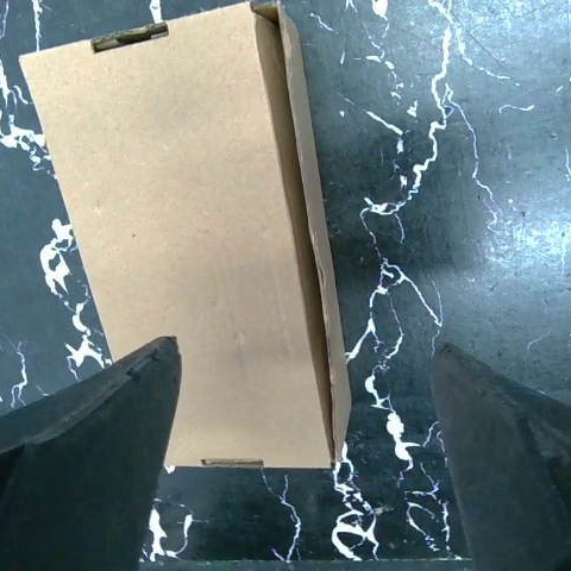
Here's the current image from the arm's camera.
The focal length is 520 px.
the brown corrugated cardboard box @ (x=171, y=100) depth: 17.7 centimetres
